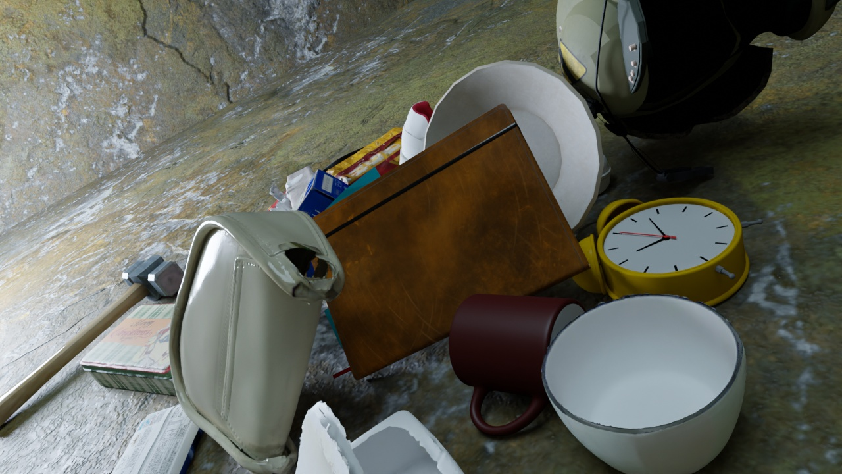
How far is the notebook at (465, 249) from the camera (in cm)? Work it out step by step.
Edges: (328, 310), (555, 197)
True span parallel to the image plane ≈ 23.0 cm
Apparent span = √((555 − 328)² + (310 − 197)²) = 254 px
Focal length ≈ 600 px
Distance from the camera = focal length × true span ÷ apparent span = 600 × 23.0 ÷ 254 = 54.3 cm
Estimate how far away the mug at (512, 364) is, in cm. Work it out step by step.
Edges: (504, 295), (504, 436)
True span parallel to the image plane ≈ 10.5 cm
Apparent span = 436 − 295 = 141 px
Distance from the camera = focal length × true span ÷ apparent span = 600 × 10.5 ÷ 141 = 44.7 cm
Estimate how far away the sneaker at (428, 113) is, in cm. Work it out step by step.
Edges: (401, 131), (610, 167)
True span parallel to the image plane ≈ 23.3 cm
Apparent span = √((610 − 401)² + (167 − 131)²) = 212 px
Distance from the camera = focal length × true span ÷ apparent span = 600 × 23.3 ÷ 212 = 65.9 cm
